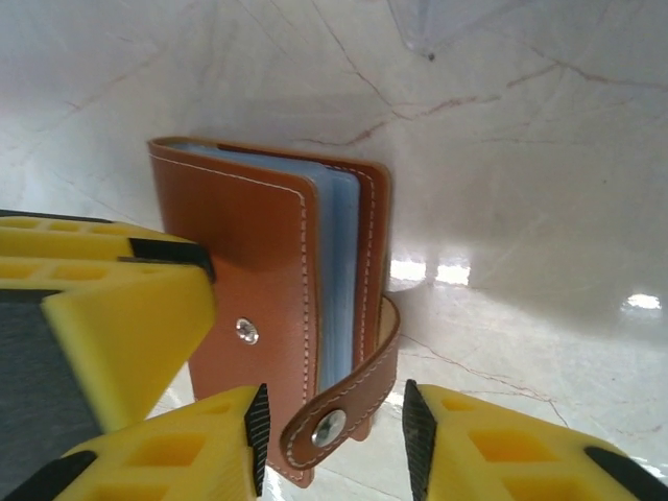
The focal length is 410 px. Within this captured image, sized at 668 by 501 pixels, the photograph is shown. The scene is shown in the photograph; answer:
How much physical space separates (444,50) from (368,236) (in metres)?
0.048

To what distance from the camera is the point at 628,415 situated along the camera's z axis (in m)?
0.104

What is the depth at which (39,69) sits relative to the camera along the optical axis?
0.165m

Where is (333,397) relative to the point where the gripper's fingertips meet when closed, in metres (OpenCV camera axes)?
(0.000, 0.001, 0.008)

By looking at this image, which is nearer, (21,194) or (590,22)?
(590,22)

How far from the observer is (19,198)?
22.0cm

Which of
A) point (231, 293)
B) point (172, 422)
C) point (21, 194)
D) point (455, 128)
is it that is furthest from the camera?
point (21, 194)

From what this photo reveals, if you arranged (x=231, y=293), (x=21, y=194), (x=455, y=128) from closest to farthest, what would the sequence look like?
(x=455, y=128) → (x=231, y=293) → (x=21, y=194)

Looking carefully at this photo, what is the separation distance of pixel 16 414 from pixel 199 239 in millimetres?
65

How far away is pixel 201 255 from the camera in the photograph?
12.5 centimetres

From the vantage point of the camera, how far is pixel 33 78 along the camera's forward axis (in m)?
0.170

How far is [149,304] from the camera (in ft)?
0.294

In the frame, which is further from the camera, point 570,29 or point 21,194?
point 21,194

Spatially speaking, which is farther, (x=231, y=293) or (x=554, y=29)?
(x=231, y=293)

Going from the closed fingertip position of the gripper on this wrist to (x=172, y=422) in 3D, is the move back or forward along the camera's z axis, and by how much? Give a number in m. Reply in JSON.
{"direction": "back", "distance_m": 0.021}

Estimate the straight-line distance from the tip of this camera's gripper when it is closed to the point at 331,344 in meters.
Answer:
0.026

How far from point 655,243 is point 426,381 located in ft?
0.243

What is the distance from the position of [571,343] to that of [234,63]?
0.394ft

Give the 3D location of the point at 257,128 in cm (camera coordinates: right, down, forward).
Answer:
(-2.2, -3.7, 12.4)

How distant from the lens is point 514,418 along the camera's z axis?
0.234 ft

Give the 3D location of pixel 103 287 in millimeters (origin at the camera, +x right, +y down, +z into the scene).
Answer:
(-45, 7, 81)

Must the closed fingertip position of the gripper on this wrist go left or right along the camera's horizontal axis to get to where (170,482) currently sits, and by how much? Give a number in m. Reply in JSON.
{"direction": "left", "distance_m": 0.024}

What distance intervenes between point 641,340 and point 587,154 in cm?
4.6

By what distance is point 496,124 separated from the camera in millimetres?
92

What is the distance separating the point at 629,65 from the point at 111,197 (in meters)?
0.182

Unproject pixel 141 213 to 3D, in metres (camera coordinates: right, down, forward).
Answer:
(-0.079, -0.016, 0.171)

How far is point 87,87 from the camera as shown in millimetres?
155
